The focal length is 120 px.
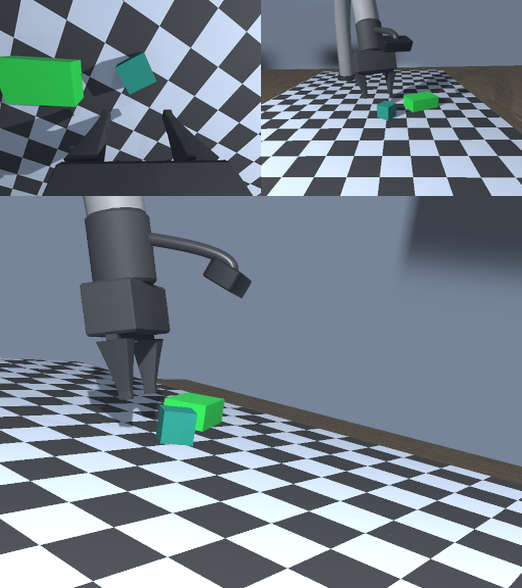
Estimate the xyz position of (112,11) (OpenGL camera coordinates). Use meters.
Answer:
(-0.021, 0.103, -0.143)

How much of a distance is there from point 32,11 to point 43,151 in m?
0.22

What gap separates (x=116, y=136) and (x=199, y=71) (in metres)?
0.17

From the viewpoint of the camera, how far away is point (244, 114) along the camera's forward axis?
20.2 centimetres

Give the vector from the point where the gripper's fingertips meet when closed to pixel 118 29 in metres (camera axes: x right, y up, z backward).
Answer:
(-0.023, 0.105, -0.003)

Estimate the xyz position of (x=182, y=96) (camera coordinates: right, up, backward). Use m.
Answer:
(0.081, 0.002, -0.187)

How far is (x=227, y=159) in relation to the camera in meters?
0.24

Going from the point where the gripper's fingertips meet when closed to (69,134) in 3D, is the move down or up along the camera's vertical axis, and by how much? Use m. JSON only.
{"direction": "down", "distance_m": 0.045}

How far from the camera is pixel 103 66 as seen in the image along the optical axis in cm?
16.7

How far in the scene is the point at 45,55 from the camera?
160 mm

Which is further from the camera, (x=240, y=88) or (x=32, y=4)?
(x=240, y=88)

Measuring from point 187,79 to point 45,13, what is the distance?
20.2 centimetres

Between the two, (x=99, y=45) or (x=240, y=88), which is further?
(x=240, y=88)

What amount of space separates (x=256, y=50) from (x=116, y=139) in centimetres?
24.6

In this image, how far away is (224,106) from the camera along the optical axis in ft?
0.64

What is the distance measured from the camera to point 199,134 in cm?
21.6

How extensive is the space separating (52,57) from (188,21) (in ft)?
0.59

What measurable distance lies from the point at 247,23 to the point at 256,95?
0.11 metres

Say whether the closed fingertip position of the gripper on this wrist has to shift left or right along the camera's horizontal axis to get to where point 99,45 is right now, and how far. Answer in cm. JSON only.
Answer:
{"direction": "left", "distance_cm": 4.9}

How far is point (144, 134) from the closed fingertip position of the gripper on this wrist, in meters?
0.08

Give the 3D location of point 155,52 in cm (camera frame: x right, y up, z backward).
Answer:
(3.4, 6.1, -16.2)

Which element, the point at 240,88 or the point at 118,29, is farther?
the point at 240,88

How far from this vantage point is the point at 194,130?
0.697 feet

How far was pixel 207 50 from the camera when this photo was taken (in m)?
0.16

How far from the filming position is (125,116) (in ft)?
0.65
